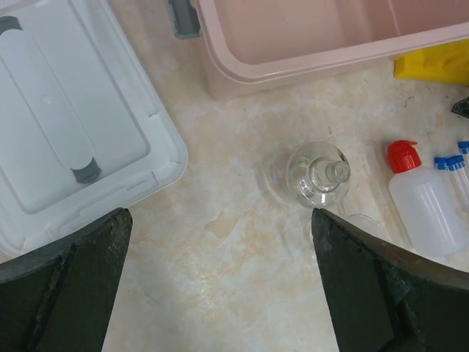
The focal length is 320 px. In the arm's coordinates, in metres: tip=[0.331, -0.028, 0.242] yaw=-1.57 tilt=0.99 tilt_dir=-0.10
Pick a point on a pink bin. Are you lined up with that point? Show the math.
Pink bin: at (278, 43)
Spot straight below the gripper: (191, 213)
Offset right in the picture ≈ 0.108 m
Offset up in the picture ≈ 0.216 m
Picture right, in the arm's axes = (cos(yaw), sin(yaw)) = (cos(-1.57), sin(-1.57)) = (0.001, -1.000)
Picture up, in the arm's axes = (-sin(yaw), cos(yaw)) = (1.000, 0.001)
Move = offset right × picture right + offset up × picture up = 0.108 × (0.001, -1.000) + 0.216 × (1.000, 0.001) = (0.216, -0.108) m
Goal = tip + move = (0.331, -0.028) + (0.216, -0.108) = (0.547, -0.136) m
Length of the move = √(0.216² + (-0.108)²) = 0.241 m
Lined up (within 0.02 m)? 0.241 ≥ 0.02, so no
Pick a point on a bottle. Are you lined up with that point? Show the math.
Bottle: at (418, 191)
Spot straight below the gripper: (191, 213)
Offset right in the picture ≈ 0.274 m
Offset up in the picture ≈ 0.026 m
Picture right, in the arm's axes = (cos(yaw), sin(yaw)) = (cos(-1.57), sin(-1.57)) = (0.001, -1.000)
Picture up, in the arm's axes = (-sin(yaw), cos(yaw)) = (1.000, 0.001)
Move = offset right × picture right + offset up × picture up = 0.274 × (0.001, -1.000) + 0.026 × (1.000, 0.001) = (0.026, -0.274) m
Goal = tip + move = (0.331, -0.028) + (0.026, -0.274) = (0.357, -0.302) m
Length of the move = √(0.026² + (-0.274)²) = 0.275 m
Lined up (within 0.02 m)? 0.275 ≥ 0.02, so no
